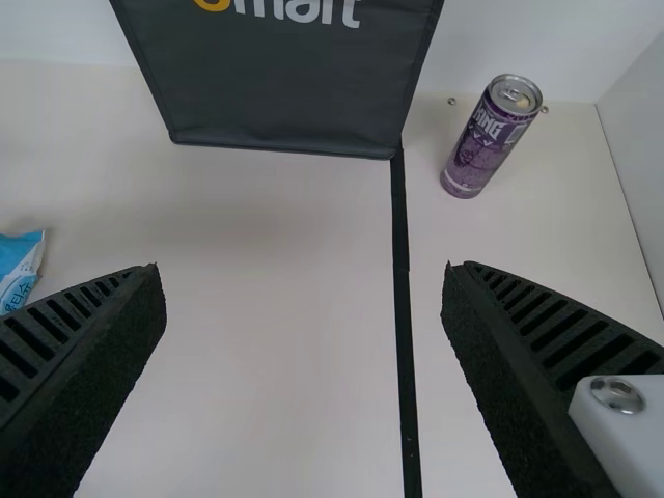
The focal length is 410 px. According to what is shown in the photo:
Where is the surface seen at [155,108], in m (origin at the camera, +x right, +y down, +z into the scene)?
(-0.242, -0.191, 0.551)

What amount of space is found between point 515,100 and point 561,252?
20.5 cm

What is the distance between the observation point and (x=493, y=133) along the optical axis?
0.425 m

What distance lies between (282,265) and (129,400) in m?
0.205

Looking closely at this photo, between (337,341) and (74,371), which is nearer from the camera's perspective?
(74,371)

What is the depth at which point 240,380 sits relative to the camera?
0.411 meters

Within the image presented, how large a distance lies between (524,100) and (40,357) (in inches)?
17.69

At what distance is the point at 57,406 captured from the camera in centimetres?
6.8

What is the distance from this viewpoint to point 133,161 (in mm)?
513

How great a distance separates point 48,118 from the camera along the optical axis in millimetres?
532

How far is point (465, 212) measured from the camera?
1.689 feet

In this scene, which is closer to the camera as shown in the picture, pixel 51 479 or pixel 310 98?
pixel 51 479

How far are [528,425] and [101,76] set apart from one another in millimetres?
675

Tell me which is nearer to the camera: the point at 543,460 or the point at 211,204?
the point at 543,460

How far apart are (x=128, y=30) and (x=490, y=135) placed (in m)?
0.378

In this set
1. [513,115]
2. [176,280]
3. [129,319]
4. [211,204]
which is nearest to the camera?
[129,319]

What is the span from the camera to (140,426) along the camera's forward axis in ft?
1.267

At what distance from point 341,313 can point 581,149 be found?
16.63 inches

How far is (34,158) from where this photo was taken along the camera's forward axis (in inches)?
19.88

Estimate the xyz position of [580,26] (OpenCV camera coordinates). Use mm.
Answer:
(313, -281, 509)

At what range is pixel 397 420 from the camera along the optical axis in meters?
0.405

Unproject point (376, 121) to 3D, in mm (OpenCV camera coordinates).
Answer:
(52, -152, 489)

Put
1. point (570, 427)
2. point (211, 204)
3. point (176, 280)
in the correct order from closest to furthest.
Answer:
point (570, 427), point (176, 280), point (211, 204)
